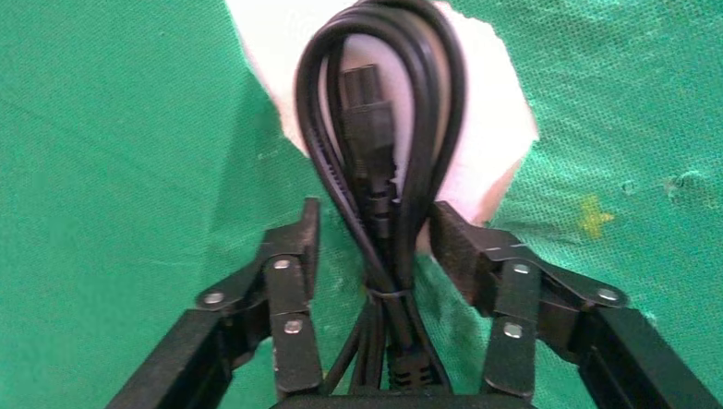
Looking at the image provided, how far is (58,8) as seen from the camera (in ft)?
0.539

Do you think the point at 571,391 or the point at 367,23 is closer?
the point at 367,23

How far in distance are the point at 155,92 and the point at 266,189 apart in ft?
0.204

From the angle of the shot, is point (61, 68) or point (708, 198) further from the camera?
point (61, 68)

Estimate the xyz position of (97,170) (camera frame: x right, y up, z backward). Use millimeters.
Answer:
(-125, 16, -186)

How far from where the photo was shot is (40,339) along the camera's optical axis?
23.5 cm

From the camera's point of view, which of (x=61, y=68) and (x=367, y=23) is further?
(x=61, y=68)

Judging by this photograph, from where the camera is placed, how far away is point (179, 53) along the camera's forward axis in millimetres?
161

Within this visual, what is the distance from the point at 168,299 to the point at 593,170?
19.8cm

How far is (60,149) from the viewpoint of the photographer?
0.615 ft

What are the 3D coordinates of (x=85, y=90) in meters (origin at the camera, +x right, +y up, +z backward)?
(-0.123, 0.051, -0.174)

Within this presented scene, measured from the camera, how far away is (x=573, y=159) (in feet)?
0.459

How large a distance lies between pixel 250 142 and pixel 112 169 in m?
0.073

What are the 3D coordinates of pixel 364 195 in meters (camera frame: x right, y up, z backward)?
(0.001, 0.003, -0.148)

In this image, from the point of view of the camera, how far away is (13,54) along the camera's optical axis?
0.578 ft

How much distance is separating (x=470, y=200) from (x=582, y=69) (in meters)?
0.057

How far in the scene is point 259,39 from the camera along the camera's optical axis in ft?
0.506

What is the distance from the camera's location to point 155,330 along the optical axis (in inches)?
8.25

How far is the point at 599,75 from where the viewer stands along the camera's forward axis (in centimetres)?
13.1

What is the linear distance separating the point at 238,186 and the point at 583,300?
5.33 inches

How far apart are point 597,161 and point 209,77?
149 millimetres
